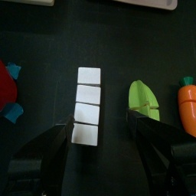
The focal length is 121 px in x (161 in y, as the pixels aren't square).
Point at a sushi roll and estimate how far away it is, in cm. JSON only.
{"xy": [86, 105], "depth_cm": 17.0}
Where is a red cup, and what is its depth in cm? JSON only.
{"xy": [6, 84], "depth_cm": 15.9}
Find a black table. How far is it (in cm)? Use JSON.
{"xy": [116, 46], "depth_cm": 22.4}
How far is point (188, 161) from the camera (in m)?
0.072
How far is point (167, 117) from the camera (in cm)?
20.5
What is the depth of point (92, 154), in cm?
18.5
